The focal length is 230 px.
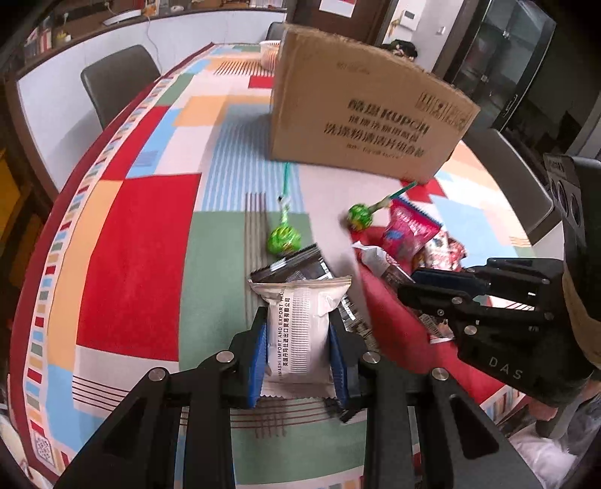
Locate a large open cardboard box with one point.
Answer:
(361,124)

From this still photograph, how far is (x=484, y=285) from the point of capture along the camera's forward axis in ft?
0.391

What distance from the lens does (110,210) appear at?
0.579ft

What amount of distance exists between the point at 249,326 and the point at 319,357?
76 mm

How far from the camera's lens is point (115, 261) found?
155mm

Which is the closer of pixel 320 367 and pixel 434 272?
pixel 320 367

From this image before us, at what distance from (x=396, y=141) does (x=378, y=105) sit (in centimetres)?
5.6

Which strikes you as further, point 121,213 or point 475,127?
point 475,127

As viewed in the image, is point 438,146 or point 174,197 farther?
point 438,146

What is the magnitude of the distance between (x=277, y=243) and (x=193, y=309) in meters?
0.080

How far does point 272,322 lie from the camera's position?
0.100 meters

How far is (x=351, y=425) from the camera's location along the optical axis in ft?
0.429

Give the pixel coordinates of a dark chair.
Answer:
(117,83)

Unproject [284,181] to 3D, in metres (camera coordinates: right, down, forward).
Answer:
(-0.013, -0.078, 0.235)

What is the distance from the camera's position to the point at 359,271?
198mm

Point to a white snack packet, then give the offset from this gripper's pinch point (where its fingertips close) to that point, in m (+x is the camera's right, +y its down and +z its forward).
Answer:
(299, 333), offset (0.001, -0.001, -0.034)

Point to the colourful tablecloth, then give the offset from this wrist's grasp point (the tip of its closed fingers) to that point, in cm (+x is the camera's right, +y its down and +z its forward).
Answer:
(135,233), offset (-14.7, -5.5, 4.2)

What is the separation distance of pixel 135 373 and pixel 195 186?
0.596 feet

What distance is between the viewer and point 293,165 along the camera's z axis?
254 mm

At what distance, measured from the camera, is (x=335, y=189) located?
0.246 metres

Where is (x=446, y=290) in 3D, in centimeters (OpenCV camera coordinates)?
(9.2, 2.1, 12.1)
